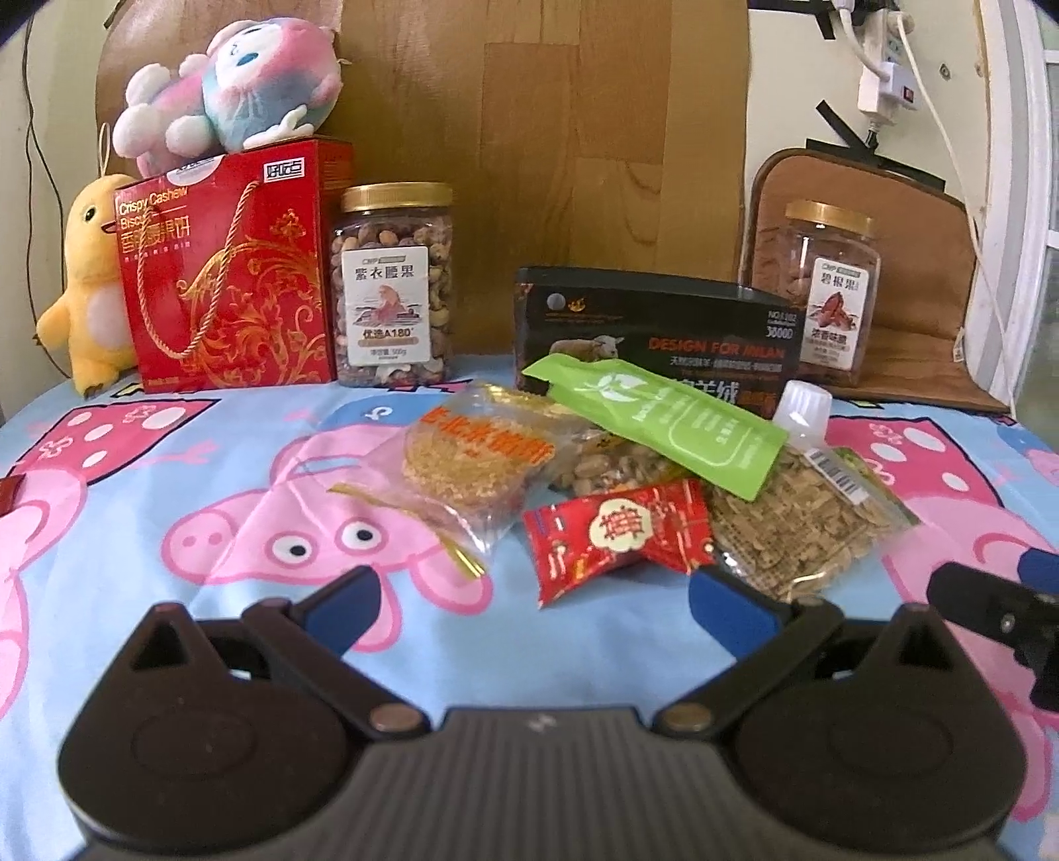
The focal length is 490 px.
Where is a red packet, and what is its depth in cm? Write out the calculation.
Location: (579, 539)
Edge pixels: (534, 558), (708, 518)
Apparent size = sqrt((708 - 534)**2 + (558 - 518)**2) = 179 px
True size ~ 7.0 cm
Depth = focal length * true size / apparent size = 490 * 7.0 / 179 = 19.2 cm
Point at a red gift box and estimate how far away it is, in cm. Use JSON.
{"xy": [226, 240], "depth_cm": 29.1}
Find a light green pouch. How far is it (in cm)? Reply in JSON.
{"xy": [719, 440], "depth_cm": 20.2}
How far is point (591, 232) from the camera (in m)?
0.44
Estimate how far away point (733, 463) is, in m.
0.19
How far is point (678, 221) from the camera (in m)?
0.44
